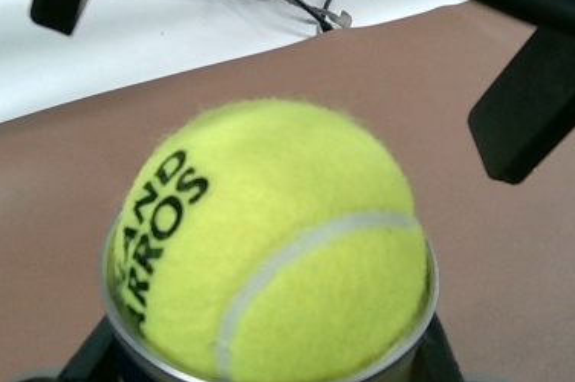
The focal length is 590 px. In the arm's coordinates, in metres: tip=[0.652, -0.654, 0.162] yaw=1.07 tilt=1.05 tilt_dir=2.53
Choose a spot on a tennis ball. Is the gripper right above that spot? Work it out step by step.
Tennis ball: pixel (272, 240)
Where the gripper would land: (273, 357)
Gap right in the picture ≈ -0.008 m
Gap up in the picture ≈ -0.025 m, ignoring height (the point only appears above the landing spot because of the viewpoint)
Picture right, in the arm's axes = (cos(yaw), sin(yaw)) = (cos(1.07), sin(1.07)) = (0.480, 0.877)
Picture up, in the arm's axes = (-sin(yaw), cos(yaw)) = (-0.877, 0.480)
Move = gap right * picture right + gap up * picture up = -0.008 * (0.480, 0.877) + (-0.025) * (-0.877, 0.480) = (0.018, -0.019) m
Goal = tip + move = (0.652, -0.654) + (0.018, -0.019) = (0.670, -0.673) m
Distance to move = sqrt(0.018^2 + (-0.019)^2) = 0.026 m
Lined up (within 0.02 m)? 0.026 >= 0.02, so no
